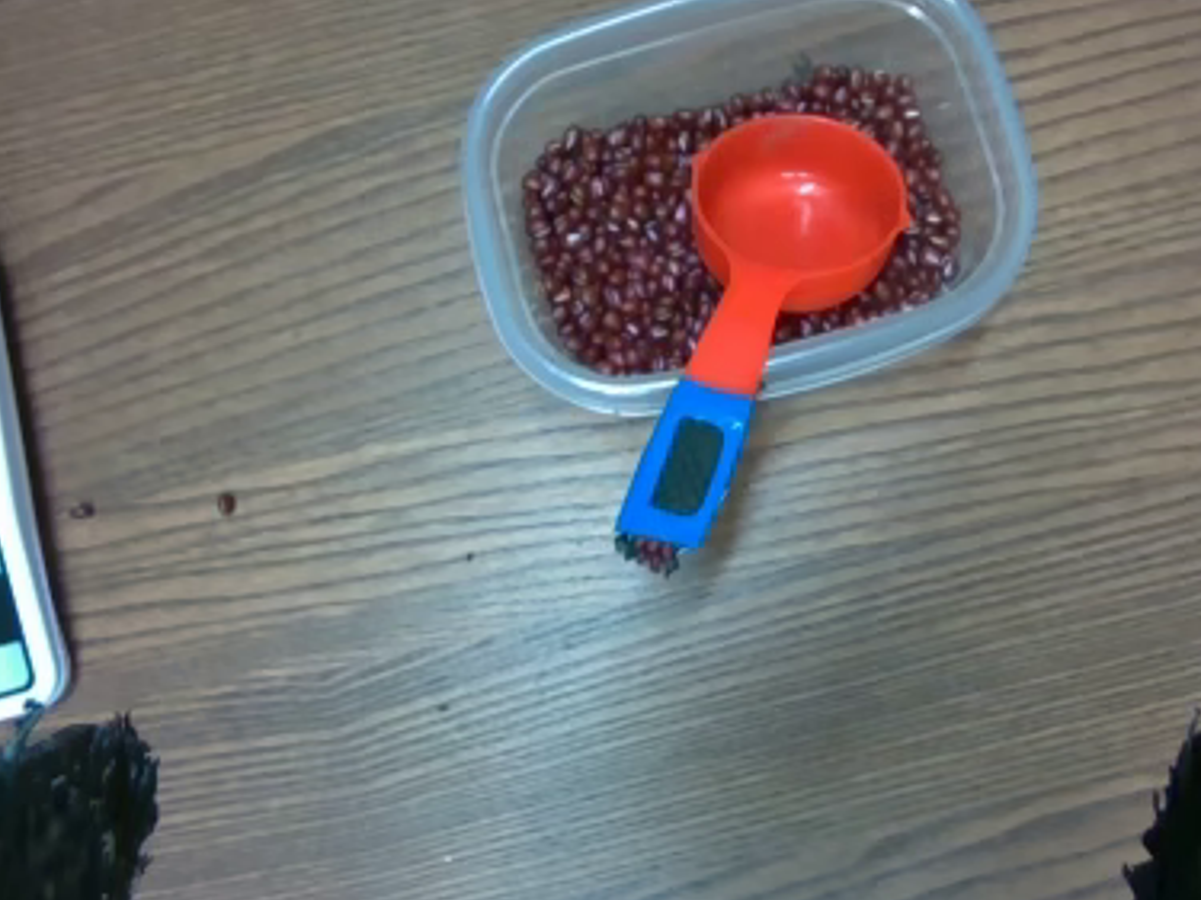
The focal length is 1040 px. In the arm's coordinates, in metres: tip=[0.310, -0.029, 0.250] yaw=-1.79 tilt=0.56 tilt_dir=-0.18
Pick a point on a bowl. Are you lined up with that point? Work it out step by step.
Bowl: pixel (712, 40)
Going straight down, the gripper lands at: (686, 607)
Error right in the picture ~ 0.008 m
Error up in the picture ~ 0.174 m
Picture right, in the arm's axes = (cos(yaw), sin(yaw)) = (cos(-1.79), sin(-1.79)) = (-0.217, -0.976)
Picture up, in the arm's axes = (-sin(yaw), cos(yaw)) = (0.976, -0.217)
Move = error right * picture right + error up * picture up = 0.008 * (-0.217, -0.976) + 0.174 * (0.976, -0.217) = (0.168, -0.046) m
New position = tip + move = (0.310, -0.029) + (0.168, -0.046) = (0.478, -0.075) m
Length of the move = sqrt(0.168**2 + (-0.046)**2) = 0.174 m
Lined up (within 0.02 m)? 0.174 >= 0.02, so no
